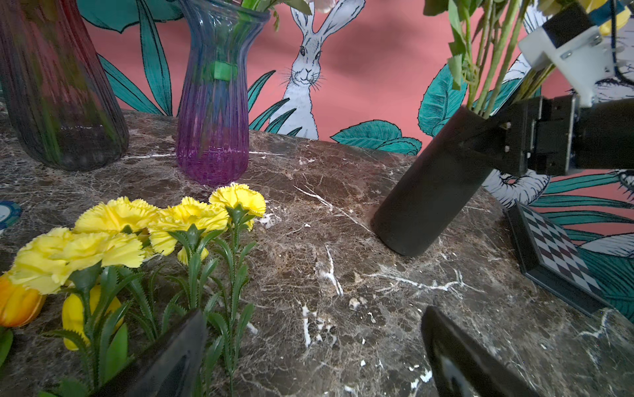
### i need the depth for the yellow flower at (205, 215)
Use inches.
9.0 inches

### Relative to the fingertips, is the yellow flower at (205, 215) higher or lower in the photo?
Higher

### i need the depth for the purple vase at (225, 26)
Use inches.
9.1 inches

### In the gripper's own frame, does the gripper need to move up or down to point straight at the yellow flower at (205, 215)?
Down

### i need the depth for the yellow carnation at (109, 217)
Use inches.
8.0 inches

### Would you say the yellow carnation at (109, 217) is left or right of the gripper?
Left

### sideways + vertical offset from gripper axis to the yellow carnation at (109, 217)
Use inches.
7.3 inches to the left / 0.9 inches down

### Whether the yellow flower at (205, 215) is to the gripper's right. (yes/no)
No

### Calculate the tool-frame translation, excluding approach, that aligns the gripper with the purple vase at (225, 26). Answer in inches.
3.5 inches to the left / 5.0 inches up

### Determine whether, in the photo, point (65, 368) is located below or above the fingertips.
Below

